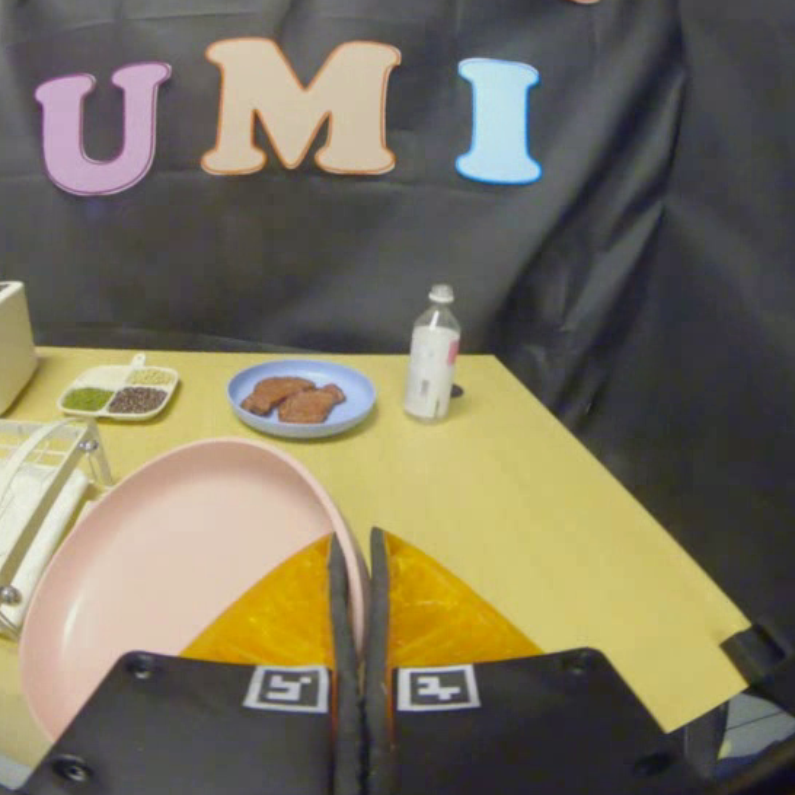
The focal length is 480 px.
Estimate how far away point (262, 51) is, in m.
0.705
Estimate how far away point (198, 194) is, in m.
0.809
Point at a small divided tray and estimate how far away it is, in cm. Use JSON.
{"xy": [118, 393], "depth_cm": 62.6}
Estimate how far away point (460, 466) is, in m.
0.551
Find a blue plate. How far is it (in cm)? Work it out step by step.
Position in the image: (319, 372)
Edge pixels: (229, 398), (374, 398)
Apparent span = 374 - 229 = 145 px
Actual span ≈ 20.7 cm
Depth = focal length * actual span / apparent span = 480 * 20.7 / 145 = 68.5 cm
